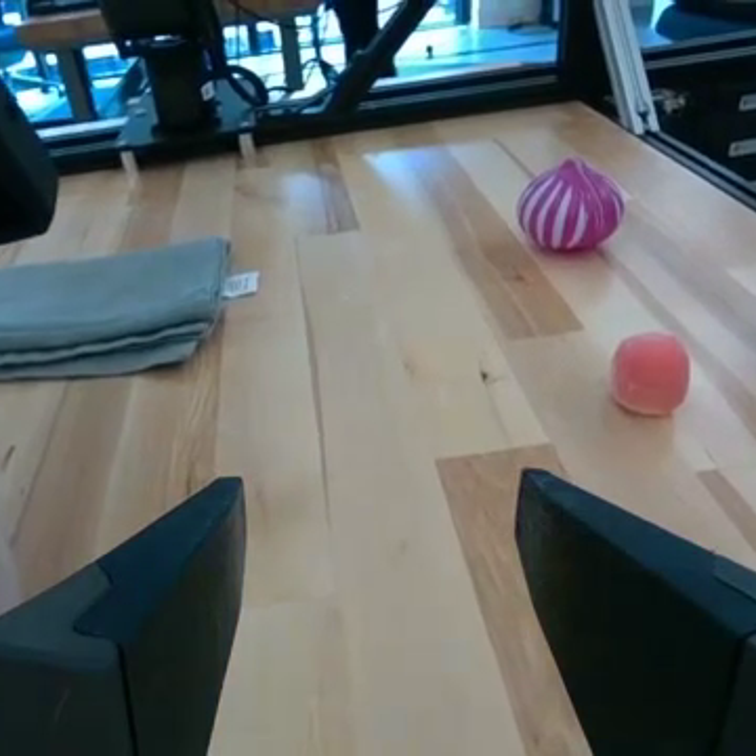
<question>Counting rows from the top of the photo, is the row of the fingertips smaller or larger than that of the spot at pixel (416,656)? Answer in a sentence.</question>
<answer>The row number is smaller for the fingertips.</answer>
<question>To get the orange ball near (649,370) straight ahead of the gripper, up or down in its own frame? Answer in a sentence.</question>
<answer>Move the gripper down.</answer>
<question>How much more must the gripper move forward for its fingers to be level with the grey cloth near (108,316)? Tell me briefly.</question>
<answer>Something like 26.3 cm.</answer>
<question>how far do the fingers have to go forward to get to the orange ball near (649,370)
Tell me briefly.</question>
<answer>Still 15.4 cm.</answer>
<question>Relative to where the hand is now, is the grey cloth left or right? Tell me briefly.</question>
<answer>Left, I think.</answer>
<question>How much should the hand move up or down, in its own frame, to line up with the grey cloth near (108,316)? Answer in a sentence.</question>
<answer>It's 3.5 cm down.</answer>
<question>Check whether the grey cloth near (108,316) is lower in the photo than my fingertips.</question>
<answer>No.</answer>
